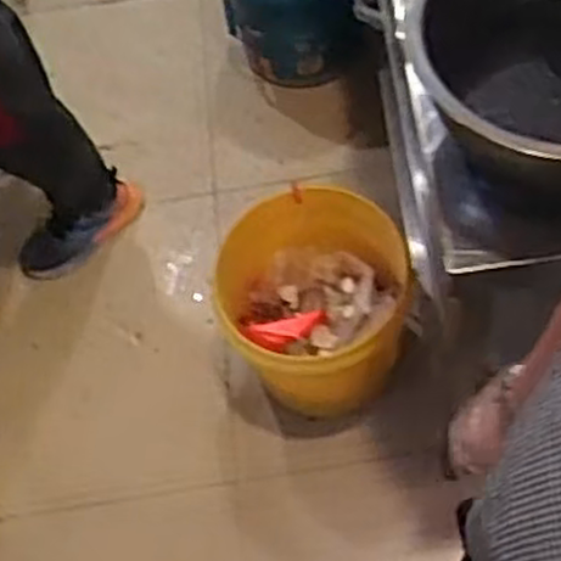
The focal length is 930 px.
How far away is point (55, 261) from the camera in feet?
5.794

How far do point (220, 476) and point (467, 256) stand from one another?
813mm

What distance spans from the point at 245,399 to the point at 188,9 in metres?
0.916

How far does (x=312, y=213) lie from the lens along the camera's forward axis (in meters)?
1.444

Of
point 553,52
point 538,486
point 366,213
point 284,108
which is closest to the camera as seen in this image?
point 538,486

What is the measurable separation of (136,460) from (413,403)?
1.544ft

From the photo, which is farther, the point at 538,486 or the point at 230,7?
the point at 230,7

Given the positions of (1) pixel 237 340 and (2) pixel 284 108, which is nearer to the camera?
(1) pixel 237 340

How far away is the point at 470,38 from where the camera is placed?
87.1 centimetres

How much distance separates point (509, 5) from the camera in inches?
33.98

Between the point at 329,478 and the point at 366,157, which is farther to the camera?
the point at 366,157

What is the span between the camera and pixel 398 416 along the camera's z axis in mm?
1465

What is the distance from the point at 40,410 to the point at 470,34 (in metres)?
1.089

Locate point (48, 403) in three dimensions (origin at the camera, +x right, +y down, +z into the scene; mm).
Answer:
(-401, 211, 1659)

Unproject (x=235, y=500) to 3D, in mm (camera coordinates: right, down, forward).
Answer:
(-69, 345, 1500)

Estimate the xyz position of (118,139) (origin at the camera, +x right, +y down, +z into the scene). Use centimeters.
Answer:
(-32.5, -28.6, 187.6)

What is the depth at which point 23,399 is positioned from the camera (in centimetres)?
167.8

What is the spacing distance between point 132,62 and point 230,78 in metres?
0.210

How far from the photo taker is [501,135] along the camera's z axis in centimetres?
73.3

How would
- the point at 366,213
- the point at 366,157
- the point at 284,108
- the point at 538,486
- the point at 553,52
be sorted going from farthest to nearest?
the point at 284,108, the point at 366,157, the point at 366,213, the point at 553,52, the point at 538,486

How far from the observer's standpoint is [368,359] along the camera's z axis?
1298mm

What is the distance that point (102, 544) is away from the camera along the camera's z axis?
59.69 inches

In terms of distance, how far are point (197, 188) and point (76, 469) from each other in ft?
1.848
